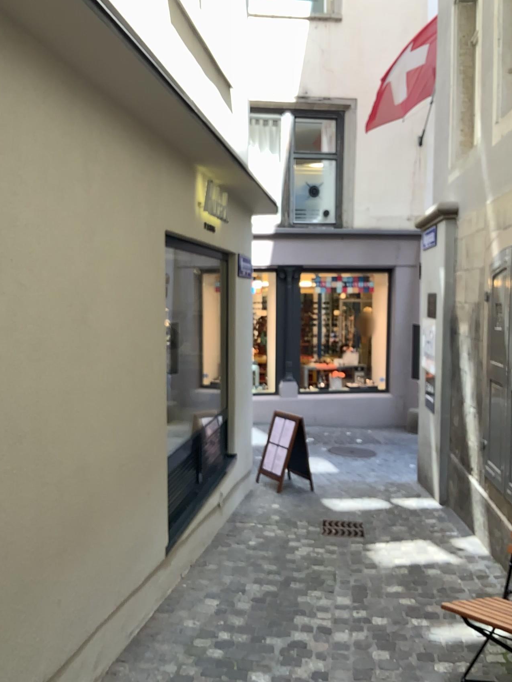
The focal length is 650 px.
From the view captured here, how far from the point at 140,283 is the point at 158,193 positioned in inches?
24.3

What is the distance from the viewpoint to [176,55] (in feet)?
13.2

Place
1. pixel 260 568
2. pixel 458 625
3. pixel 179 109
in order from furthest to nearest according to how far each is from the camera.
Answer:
pixel 260 568, pixel 458 625, pixel 179 109

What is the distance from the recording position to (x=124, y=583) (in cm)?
324

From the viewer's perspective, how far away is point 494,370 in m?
4.70

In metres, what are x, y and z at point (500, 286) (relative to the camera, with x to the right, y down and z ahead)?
(1.74, -0.39, 4.59)

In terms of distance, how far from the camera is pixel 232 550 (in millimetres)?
4783

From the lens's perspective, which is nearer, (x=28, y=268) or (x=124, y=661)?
(x=28, y=268)

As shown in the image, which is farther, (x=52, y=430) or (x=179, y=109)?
(x=179, y=109)

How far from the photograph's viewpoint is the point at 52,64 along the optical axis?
2366mm

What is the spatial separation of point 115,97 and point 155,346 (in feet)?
4.12

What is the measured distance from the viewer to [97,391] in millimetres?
2844

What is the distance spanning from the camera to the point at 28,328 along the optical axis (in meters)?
2.22

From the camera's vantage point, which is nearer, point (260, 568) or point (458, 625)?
point (458, 625)

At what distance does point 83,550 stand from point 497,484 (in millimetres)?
3101

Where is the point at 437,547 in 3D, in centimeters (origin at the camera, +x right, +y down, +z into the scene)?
(139, 158, 492)

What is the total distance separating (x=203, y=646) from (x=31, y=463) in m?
1.59

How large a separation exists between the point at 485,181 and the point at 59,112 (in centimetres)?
344

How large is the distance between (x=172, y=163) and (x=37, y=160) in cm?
172

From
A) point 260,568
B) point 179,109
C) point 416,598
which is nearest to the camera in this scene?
point 179,109

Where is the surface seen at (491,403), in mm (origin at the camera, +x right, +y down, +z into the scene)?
(1735, 462, 4751)

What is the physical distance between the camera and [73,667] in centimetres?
262

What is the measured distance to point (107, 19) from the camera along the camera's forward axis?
205 centimetres
